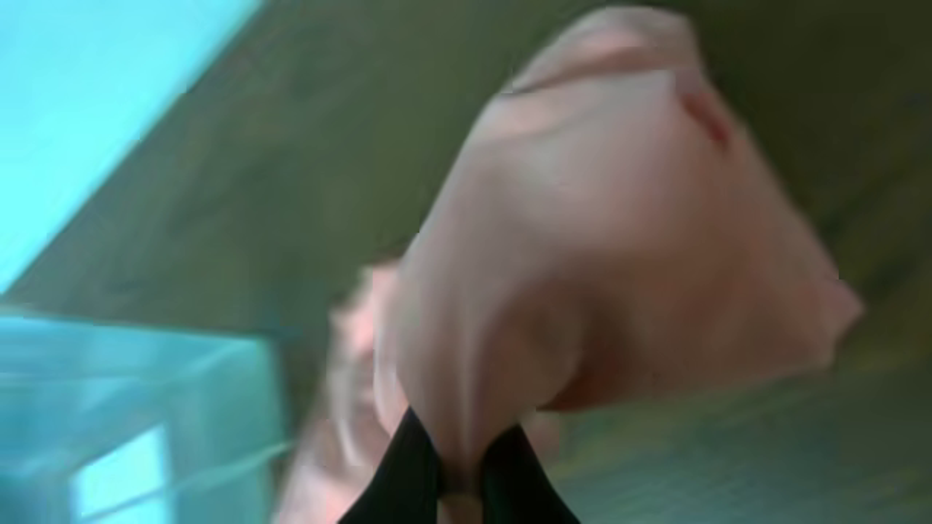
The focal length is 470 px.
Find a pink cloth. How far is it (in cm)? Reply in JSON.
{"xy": [612, 248], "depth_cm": 16.2}
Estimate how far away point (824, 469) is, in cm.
14.3
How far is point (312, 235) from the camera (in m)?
0.275
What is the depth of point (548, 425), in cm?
18.9
